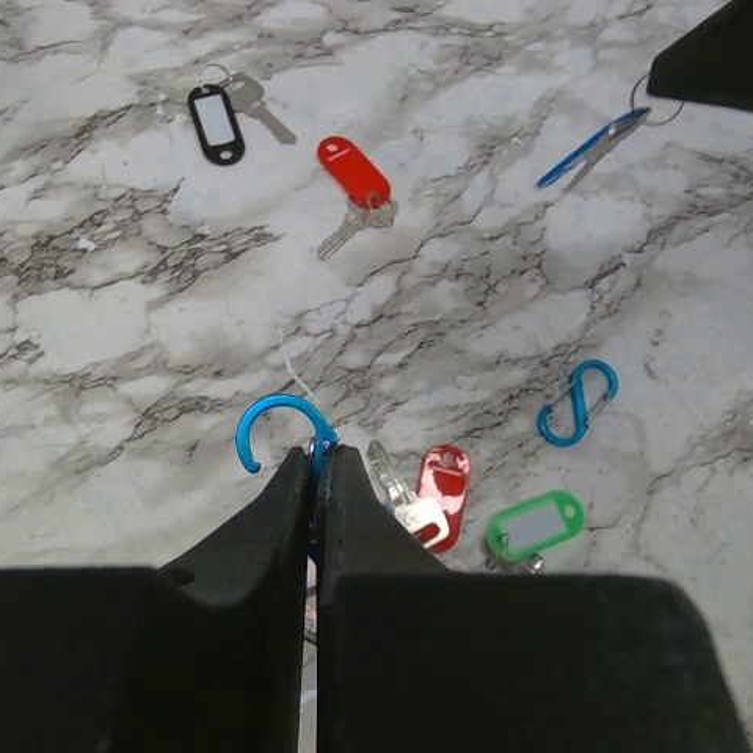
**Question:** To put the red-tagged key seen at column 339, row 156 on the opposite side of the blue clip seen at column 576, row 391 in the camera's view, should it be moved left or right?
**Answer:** right

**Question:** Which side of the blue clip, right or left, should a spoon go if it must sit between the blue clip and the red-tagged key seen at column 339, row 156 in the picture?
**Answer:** left

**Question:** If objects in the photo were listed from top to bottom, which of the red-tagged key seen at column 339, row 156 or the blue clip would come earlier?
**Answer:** the red-tagged key

